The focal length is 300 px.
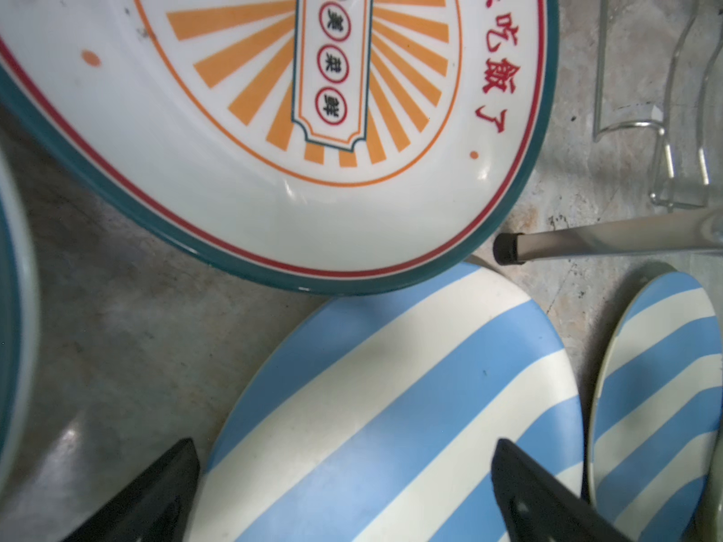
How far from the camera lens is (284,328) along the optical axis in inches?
4.36

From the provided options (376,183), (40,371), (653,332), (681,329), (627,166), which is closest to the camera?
(40,371)

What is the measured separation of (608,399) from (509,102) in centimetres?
19.6

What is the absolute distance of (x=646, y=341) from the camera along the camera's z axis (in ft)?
0.777

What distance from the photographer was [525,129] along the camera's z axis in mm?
138

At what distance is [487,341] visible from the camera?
15.6cm

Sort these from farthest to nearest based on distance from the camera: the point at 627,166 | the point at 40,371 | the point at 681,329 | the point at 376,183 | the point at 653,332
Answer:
the point at 681,329
the point at 653,332
the point at 627,166
the point at 376,183
the point at 40,371

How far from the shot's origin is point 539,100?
13.9 centimetres

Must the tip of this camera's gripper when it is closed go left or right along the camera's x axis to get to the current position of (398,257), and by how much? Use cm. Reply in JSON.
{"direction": "right", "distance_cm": 1.9}

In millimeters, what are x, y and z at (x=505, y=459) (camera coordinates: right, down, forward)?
(41, 51, 88)

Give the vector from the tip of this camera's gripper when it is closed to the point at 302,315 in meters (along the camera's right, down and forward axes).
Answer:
(-0.017, -0.037, 0.021)

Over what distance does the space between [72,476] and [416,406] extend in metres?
0.121

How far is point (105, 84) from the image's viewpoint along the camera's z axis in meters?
0.074

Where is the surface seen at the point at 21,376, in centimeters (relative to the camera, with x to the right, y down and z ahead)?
(-7.3, 2.1, 6.1)

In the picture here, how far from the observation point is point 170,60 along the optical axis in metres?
0.087

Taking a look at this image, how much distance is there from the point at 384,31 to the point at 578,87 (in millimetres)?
139

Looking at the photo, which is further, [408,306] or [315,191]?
[408,306]

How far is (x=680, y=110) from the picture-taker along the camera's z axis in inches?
9.94

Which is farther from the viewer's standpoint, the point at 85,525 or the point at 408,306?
the point at 408,306

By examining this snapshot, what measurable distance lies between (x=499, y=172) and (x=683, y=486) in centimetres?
33.0

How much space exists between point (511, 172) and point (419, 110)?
4.6cm

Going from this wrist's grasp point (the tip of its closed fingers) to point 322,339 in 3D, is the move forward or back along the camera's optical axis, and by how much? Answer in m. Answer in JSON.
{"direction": "forward", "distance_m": 0.021}

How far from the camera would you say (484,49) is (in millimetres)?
140

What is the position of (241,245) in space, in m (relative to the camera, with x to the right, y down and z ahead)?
(-0.034, -0.007, 0.085)

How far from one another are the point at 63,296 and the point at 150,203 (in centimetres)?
4.0

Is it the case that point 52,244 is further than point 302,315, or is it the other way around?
point 302,315

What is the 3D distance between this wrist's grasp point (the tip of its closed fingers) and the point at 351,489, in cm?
4.0
